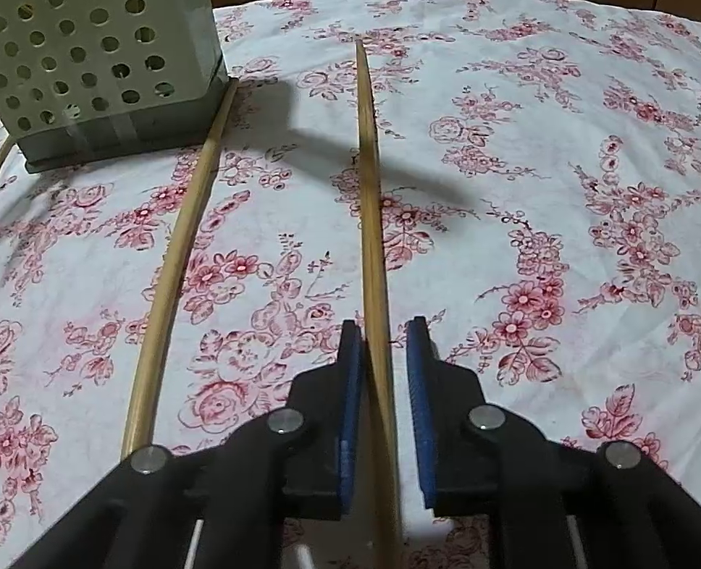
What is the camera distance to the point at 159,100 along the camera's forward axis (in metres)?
0.182

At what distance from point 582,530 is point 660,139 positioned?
0.210 meters

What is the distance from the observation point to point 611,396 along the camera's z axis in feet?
0.388

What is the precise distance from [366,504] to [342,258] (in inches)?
3.30

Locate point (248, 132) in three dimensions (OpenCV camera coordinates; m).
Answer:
(-0.050, -0.073, 0.203)

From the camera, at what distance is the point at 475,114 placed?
7.85 inches

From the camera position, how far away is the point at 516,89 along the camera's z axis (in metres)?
0.212

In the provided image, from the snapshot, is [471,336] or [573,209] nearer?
[471,336]

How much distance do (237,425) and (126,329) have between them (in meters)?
0.057

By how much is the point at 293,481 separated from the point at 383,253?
10.0cm

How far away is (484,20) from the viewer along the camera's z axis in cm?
26.0

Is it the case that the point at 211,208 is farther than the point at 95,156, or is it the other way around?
the point at 95,156

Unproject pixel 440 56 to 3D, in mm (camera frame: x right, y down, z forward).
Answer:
(52, -134, 233)

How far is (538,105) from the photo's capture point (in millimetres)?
202

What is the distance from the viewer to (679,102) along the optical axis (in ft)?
0.662

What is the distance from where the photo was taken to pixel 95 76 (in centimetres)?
16.6

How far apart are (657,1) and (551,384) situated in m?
1.718

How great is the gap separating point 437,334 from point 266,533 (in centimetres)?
9.3

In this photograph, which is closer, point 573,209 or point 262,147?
point 573,209

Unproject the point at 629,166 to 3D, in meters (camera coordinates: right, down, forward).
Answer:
(0.130, -0.052, 0.172)

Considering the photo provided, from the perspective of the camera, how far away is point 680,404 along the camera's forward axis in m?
0.112

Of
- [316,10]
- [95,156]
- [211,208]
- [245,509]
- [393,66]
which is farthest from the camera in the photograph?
[316,10]

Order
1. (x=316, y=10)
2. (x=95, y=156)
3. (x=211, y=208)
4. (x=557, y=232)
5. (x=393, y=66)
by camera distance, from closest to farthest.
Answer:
(x=557, y=232) < (x=211, y=208) < (x=95, y=156) < (x=393, y=66) < (x=316, y=10)
